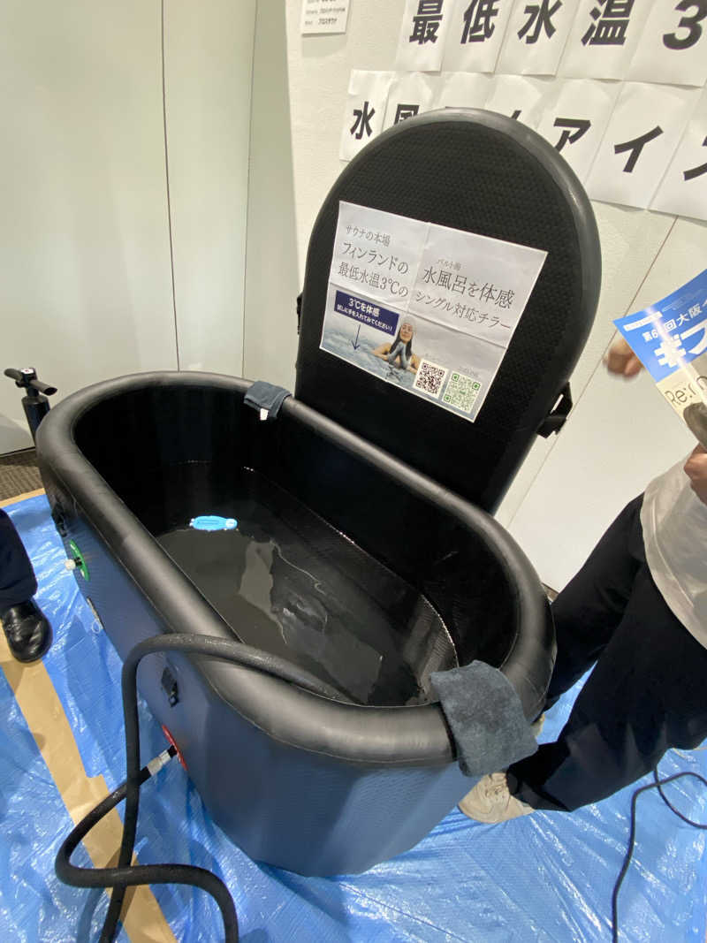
is the poster on lid over 0.23 m wide
Yes or no?
yes

